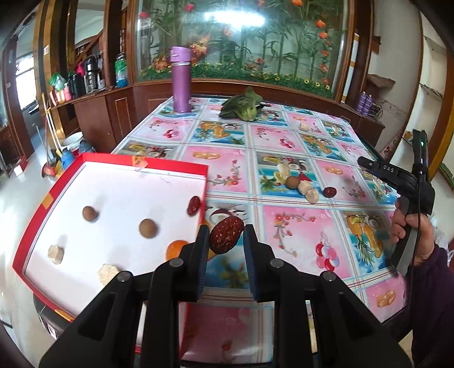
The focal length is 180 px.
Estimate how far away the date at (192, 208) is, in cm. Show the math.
Physical size ≈ 2.9 cm
Opposite edges: (190, 216), (197, 196)
Size in pixels = √((197 - 190)² + (216 - 196)²) = 21 px
Distance from the camera = focal length × physical size / size in pixels = 180 × 2.9 / 21 = 24.9 cm
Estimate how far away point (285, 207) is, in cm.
25.7
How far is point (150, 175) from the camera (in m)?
0.276
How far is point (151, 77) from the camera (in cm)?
113.4
